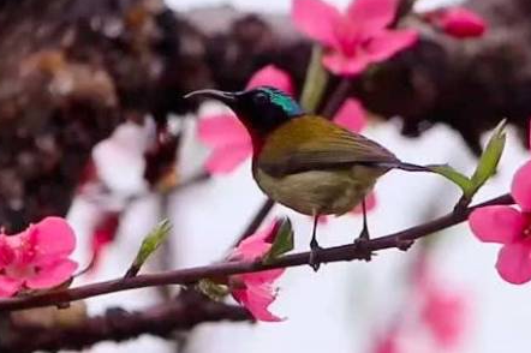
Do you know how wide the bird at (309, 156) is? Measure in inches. That'd be about 1.4 inches.
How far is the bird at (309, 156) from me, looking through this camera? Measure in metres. Roughly 0.810 metres from the viewpoint.
